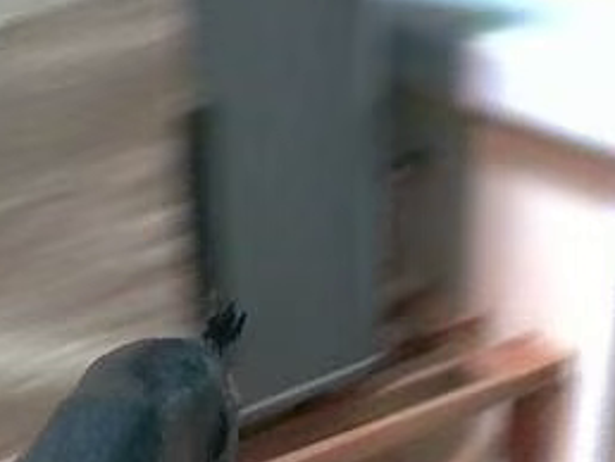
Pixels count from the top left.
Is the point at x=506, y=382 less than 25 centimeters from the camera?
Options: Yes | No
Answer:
No
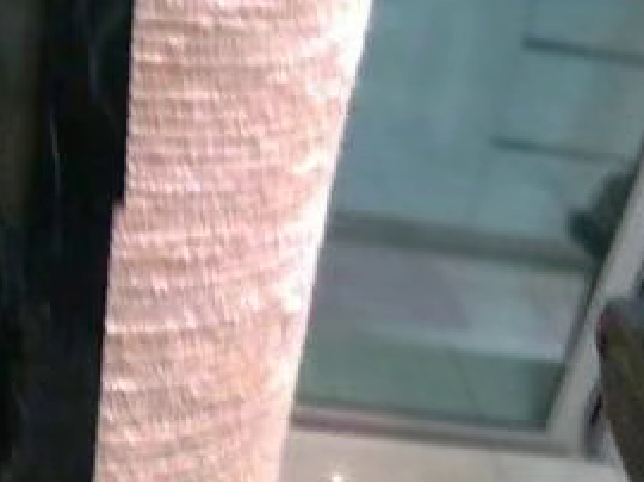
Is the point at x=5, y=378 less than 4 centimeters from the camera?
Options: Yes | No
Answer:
No
